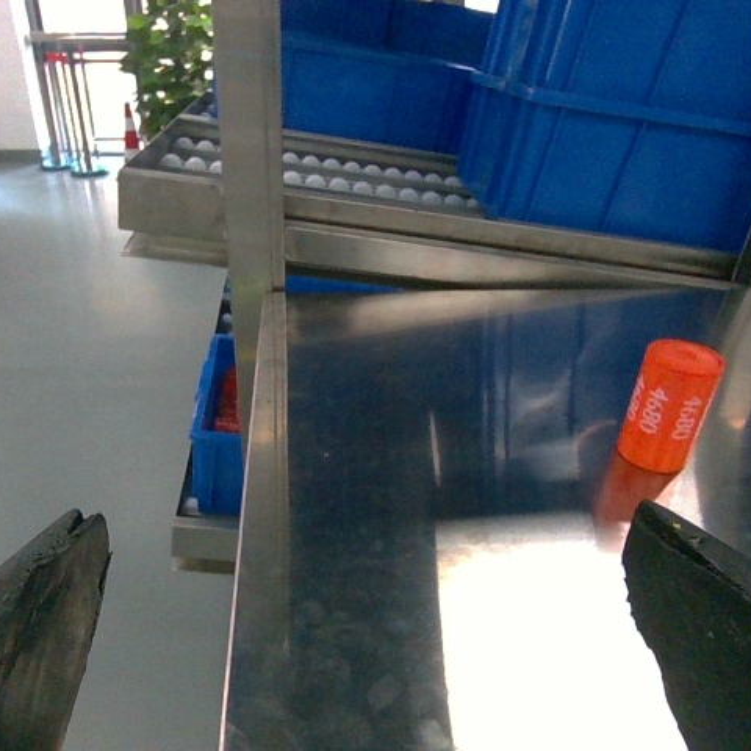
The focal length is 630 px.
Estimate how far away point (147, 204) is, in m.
0.72
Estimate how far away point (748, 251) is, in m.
0.76
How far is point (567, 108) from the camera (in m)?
0.74
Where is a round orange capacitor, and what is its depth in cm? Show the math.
Location: (679, 371)
Opposite edges: (649, 468), (690, 344)
Size in the image = √((690 − 649)² + (468 − 344)²) = 131 px
Physical size ≈ 9.0 cm
Distance = focal length × physical size / size in the image = 630 × 9.0 / 131 = 43.3 cm
